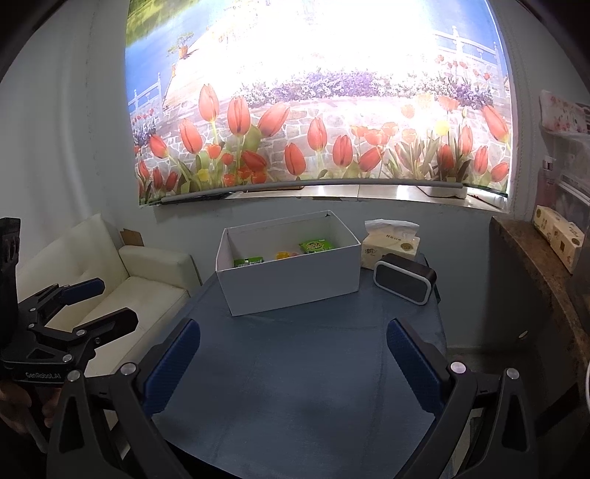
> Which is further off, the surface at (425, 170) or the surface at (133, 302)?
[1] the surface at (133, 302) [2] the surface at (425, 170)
[1]
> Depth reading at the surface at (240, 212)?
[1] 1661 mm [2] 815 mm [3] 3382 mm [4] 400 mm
[2]
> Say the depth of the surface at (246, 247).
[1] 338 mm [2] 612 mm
[2]
